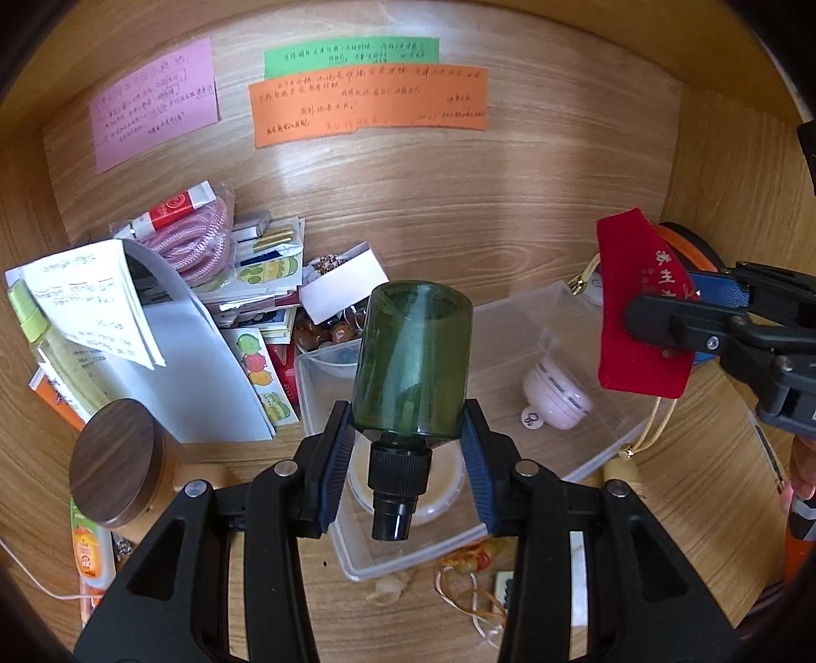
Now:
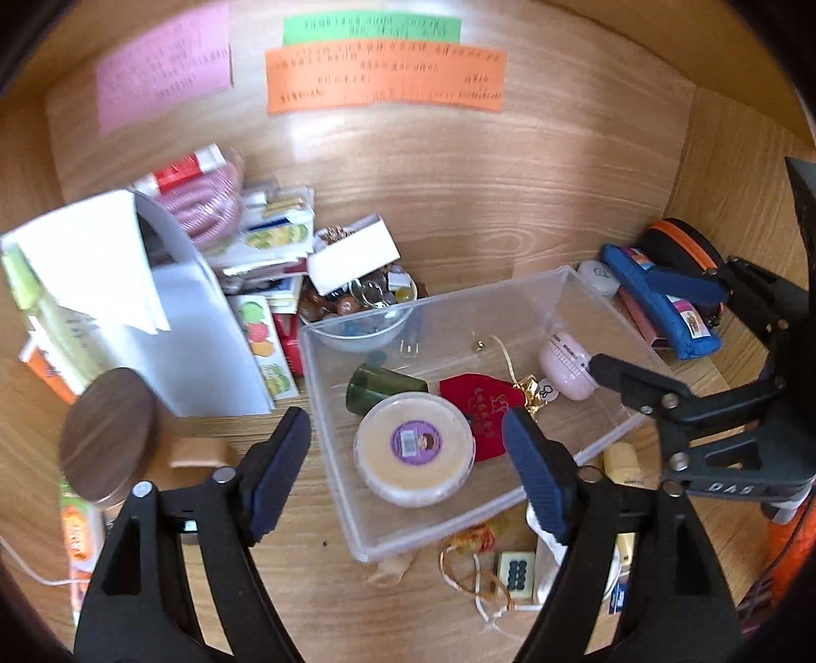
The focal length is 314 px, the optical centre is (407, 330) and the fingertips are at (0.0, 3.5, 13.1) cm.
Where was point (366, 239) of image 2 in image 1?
[355, 267]
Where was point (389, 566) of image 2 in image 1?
[386, 586]
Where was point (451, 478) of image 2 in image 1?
[441, 497]
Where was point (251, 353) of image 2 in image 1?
[249, 382]
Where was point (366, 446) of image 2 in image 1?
[359, 469]
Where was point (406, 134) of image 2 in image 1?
[392, 159]
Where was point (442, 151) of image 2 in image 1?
[429, 173]
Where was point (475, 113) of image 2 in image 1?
[459, 133]
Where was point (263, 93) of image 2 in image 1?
[250, 126]
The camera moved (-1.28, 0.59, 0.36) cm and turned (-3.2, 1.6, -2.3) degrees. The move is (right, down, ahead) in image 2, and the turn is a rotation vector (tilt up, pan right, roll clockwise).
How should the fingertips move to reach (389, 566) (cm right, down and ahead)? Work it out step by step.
Match in image 1: (386, 586)
Lens distortion: too large to triangulate
Estimated depth ≈ 15.5 cm
Right of the camera ≈ -1.2 cm
Down from the camera ≈ 14.8 cm
From the fingertips = (right, down, depth) - fingertips = (-1.2, 14.8, 15.5) - (0.0, 3.5, 13.1) = (-1.2, 11.3, 2.4) cm
Between the fingers? no
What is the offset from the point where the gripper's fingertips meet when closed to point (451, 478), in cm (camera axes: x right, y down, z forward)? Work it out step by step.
Match in image 1: (441, 497)
Lens distortion: significant, but it mostly cancels in the depth
Without the rotation = (441, 497) rotated by (3.2, -1.6, 2.3) degrees = (425, 476)
Shift in x = 425 - 451 = -26 px
Pixels from centre = 425 - 407 = 18 px
Depth = (focal length · move right - pixels from centre · move ahead) / shift = (314 · (-1.28) - 18 · 0.36) / (-26) = (-401.92 - 6.48) / (-26) = -408.4 / (-26) = 15.7 cm
Right of the camera ≈ 2.4 cm
Down from the camera ≈ 8.1 cm
From the fingertips = (right, down, depth) - fingertips = (2.4, 8.1, 15.7) - (0.0, 3.5, 13.1) = (2.4, 4.6, 2.6) cm
Between the fingers? no
